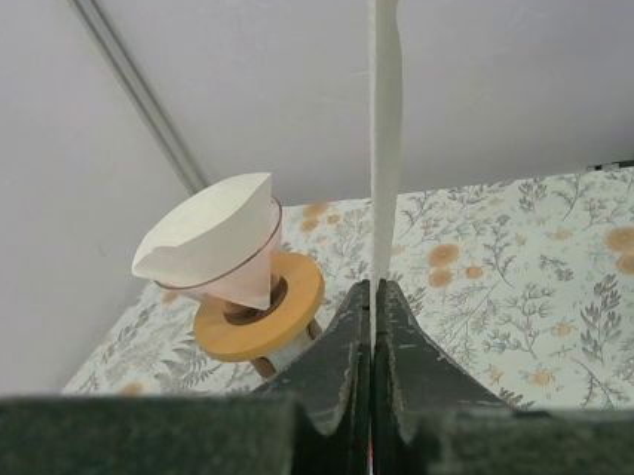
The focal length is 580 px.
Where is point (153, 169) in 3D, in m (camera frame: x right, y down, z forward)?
(-0.260, -0.109, 0.968)

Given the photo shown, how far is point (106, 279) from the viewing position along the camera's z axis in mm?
873

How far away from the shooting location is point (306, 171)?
3.093ft

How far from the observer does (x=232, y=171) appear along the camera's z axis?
999 mm

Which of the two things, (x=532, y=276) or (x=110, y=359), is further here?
(x=110, y=359)

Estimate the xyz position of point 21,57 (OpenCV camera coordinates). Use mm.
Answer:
(-380, -234, 788)

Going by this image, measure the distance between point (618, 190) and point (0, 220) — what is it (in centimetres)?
74.3

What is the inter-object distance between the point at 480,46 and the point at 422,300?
33.4 cm

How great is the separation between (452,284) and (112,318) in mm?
504

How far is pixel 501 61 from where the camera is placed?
2.352 ft

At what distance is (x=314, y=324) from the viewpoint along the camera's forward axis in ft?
1.70

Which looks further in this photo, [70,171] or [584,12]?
[70,171]

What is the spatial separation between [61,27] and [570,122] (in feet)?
2.33

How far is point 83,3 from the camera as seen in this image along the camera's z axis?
85.9 cm

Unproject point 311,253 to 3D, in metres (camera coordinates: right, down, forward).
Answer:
(-0.006, 0.021, 0.801)

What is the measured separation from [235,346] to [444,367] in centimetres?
40.1

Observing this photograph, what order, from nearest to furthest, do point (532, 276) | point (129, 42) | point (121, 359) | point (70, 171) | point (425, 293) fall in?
1. point (532, 276)
2. point (425, 293)
3. point (121, 359)
4. point (70, 171)
5. point (129, 42)

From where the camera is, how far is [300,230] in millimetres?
860

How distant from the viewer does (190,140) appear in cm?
98.5

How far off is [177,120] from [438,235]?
0.49 metres

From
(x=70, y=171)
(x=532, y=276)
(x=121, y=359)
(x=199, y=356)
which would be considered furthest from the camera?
(x=70, y=171)

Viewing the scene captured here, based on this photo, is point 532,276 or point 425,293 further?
point 425,293

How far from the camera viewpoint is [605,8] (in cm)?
63.3
